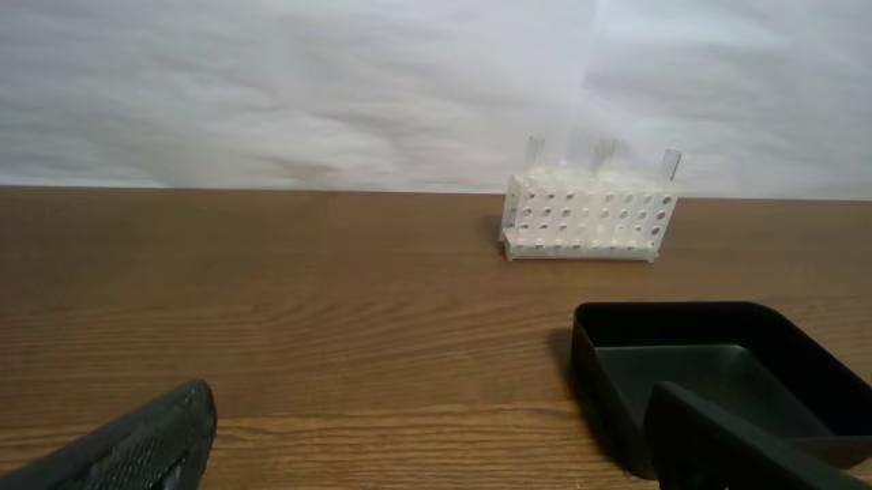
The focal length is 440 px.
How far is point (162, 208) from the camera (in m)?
0.54
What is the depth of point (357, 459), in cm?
27.2
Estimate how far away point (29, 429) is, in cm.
27.5
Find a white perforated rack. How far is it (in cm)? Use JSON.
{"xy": [592, 213], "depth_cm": 47.5}
